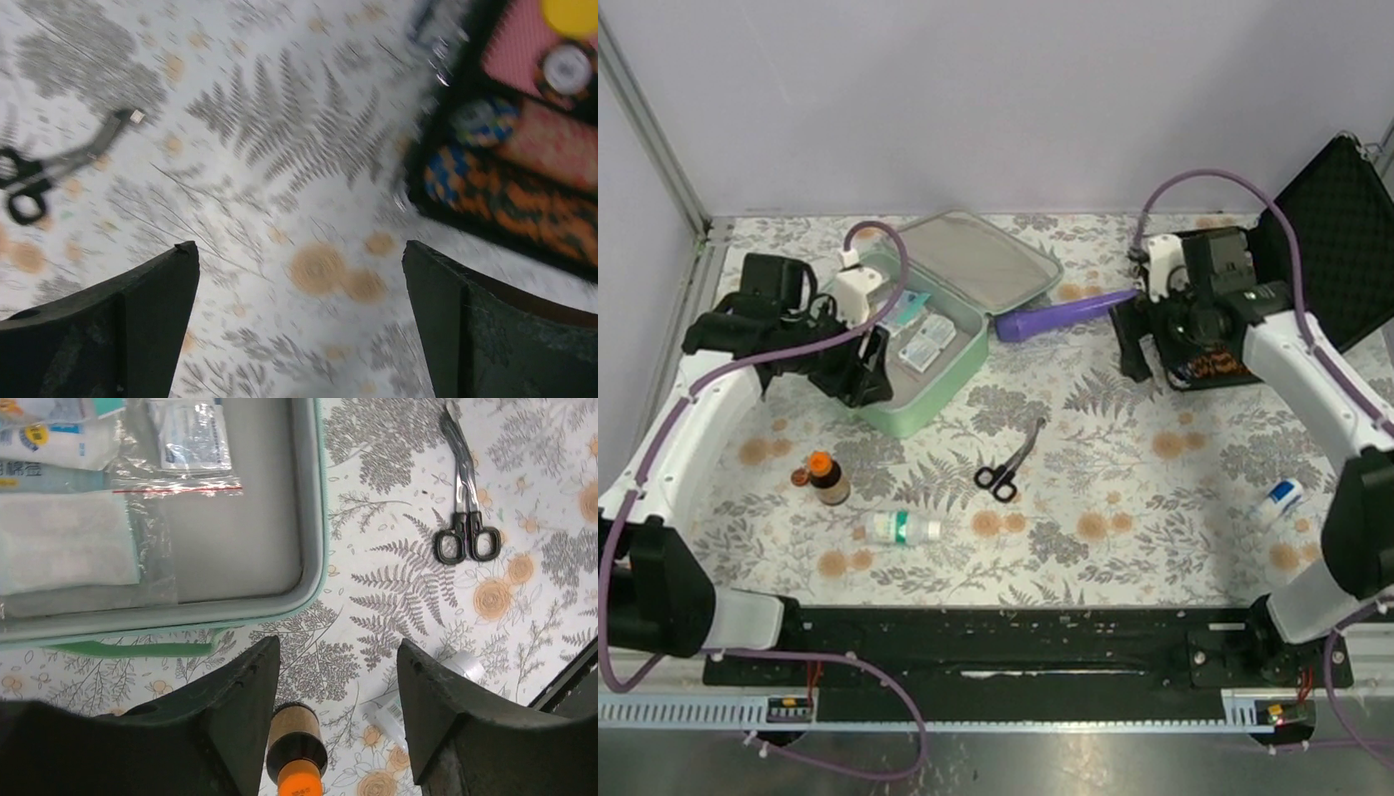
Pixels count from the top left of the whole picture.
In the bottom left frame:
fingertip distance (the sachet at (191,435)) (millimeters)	213
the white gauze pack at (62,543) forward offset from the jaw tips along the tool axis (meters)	0.105
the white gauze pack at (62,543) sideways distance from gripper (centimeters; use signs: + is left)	+19.0
